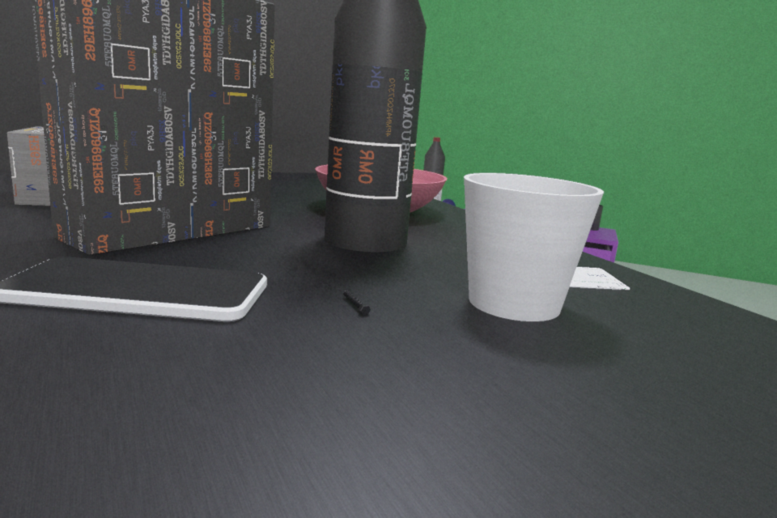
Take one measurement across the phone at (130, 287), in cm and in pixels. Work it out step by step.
True size ≈ 14.6 cm
Edge pixels: (8, 277), (257, 298)
Apparent size = √((257 - 8)² + (298 - 277)²) = 250 px
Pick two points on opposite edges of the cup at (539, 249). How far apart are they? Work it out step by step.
True size ≈ 6.9 cm
Edge pixels: (467, 242), (581, 253)
Apparent size = √((581 - 467)² + (253 - 242)²) = 115 px
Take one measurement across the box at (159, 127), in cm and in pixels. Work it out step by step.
True size ≈ 17.6 cm
Edge pixels: (44, 127), (271, 127)
Apparent size = 271 - 44 = 227 px
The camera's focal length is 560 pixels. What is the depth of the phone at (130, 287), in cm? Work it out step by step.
Depth = focal length × true size / apparent size = 560 × 14.6 / 250 = 32.7 cm
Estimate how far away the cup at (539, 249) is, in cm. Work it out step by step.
Depth = focal length × true size / apparent size = 560 × 6.9 / 115 = 33.6 cm
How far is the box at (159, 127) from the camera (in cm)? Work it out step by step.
Depth = focal length × true size / apparent size = 560 × 17.6 / 227 = 43.4 cm
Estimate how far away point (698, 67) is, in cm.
325.1
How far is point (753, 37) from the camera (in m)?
3.13
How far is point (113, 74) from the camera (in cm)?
39.2
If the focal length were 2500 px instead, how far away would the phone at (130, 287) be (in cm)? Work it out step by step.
Depth = focal length × true size / apparent size = 2500 × 14.6 / 250 = 146.0 cm
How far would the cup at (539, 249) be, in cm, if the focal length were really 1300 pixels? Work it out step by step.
Depth = focal length × true size / apparent size = 1300 × 6.9 / 115 = 78.0 cm
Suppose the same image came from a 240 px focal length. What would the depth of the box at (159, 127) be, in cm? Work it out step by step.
Depth = focal length × true size / apparent size = 240 × 17.6 / 227 = 18.6 cm
